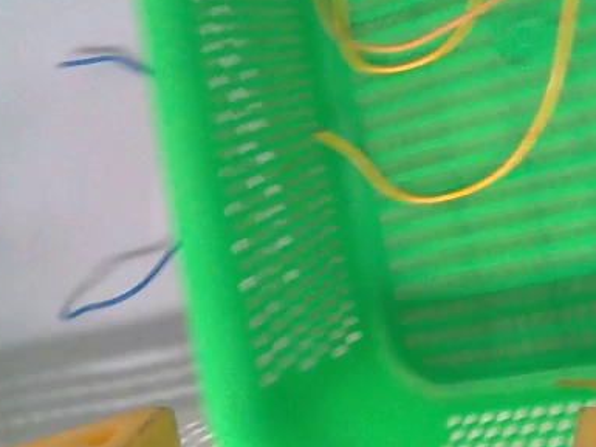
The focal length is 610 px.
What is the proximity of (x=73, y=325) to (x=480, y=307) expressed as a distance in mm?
240

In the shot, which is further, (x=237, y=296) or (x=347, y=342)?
(x=347, y=342)

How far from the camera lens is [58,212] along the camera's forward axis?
38.4 cm

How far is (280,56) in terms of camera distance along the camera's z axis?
278 mm

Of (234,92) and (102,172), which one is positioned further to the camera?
(102,172)

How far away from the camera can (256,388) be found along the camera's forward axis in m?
0.22

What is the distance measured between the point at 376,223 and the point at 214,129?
0.318 ft

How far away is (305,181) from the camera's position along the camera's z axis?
27.2 cm

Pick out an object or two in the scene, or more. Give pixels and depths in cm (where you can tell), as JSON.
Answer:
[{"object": "bright green basket", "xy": [267, 232], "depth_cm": 24.4}, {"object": "yellow cables", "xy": [466, 17]}]

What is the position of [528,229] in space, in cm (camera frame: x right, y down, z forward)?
(10.2, 0.3, 26.1)

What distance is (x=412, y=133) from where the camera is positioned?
0.934 feet

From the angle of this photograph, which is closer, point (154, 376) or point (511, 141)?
point (511, 141)

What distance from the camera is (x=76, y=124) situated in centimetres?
37.8

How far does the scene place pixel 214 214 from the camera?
226 millimetres

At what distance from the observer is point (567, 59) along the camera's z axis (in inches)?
9.94

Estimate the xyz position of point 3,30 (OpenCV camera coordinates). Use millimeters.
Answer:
(-185, -123, 406)

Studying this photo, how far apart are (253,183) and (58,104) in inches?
7.80
